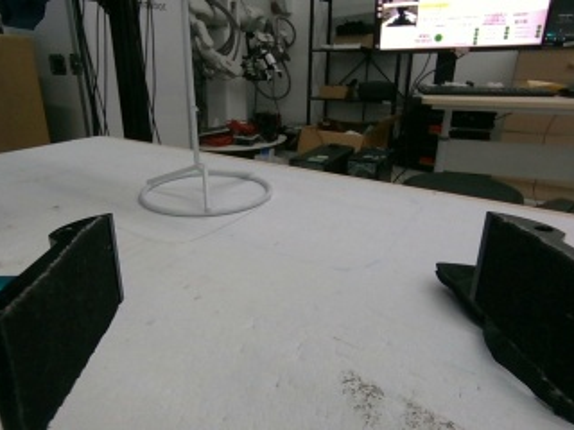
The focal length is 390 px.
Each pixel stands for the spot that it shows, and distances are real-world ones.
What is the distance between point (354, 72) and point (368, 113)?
0.355 metres

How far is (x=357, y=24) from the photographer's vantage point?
287.7 cm

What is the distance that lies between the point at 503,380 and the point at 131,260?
229 millimetres

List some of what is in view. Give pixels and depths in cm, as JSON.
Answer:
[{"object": "monitor", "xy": [465, 22], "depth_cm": 152.8}]

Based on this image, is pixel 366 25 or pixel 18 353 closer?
pixel 18 353

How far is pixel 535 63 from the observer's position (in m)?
2.107

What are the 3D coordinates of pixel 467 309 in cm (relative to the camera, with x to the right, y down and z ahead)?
(10.0, 5.3, 22.6)

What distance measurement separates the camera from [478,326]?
0.216m

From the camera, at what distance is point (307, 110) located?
325.2 cm

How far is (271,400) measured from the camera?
16.5 centimetres

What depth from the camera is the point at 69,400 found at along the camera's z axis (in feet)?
0.529

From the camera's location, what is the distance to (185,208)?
36.7cm

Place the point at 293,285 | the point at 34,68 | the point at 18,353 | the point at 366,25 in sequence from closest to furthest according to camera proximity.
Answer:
the point at 18,353, the point at 293,285, the point at 34,68, the point at 366,25

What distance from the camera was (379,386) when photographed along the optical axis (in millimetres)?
175

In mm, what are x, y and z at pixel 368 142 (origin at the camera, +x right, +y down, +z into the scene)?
(519, -469, 2562)

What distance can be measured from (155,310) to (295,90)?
3.359 metres

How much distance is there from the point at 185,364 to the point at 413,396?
4.04 inches

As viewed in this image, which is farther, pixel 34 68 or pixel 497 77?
pixel 497 77
